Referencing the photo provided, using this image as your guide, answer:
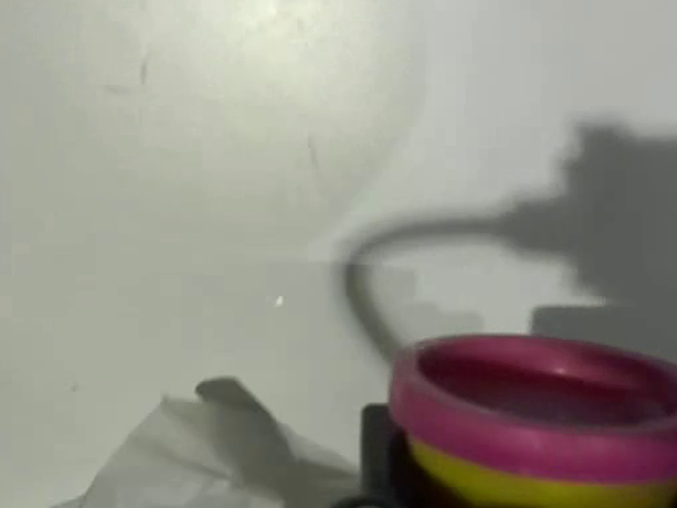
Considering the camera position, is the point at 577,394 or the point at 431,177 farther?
the point at 431,177

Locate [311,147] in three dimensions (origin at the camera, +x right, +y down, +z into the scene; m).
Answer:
(-0.007, -0.028, 0.263)

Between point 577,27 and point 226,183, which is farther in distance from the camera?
point 226,183

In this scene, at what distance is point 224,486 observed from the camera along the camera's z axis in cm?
23.5

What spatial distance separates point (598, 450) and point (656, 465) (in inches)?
0.41

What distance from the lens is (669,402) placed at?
160 mm

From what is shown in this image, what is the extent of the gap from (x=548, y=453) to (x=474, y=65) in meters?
0.145

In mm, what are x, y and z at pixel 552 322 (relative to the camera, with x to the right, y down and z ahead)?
(58, 19, 261)

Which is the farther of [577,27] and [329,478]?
[329,478]

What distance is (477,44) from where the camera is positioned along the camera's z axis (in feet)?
0.826

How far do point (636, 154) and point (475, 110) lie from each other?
4.3 cm

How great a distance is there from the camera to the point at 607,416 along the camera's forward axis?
0.549ft

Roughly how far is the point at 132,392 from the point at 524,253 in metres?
0.119

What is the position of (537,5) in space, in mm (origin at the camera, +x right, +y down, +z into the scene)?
(50, -62, 248)

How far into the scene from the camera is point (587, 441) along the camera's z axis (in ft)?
0.423

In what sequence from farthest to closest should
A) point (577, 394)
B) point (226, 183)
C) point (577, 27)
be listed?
point (226, 183) > point (577, 27) > point (577, 394)

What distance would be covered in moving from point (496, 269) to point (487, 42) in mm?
59

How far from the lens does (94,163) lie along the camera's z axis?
0.894 ft

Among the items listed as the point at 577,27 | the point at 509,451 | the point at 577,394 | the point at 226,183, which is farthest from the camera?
the point at 226,183

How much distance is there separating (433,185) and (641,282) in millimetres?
61

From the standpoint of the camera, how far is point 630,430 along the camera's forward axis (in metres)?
0.132

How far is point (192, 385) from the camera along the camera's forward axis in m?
0.280

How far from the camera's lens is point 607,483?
0.428 feet
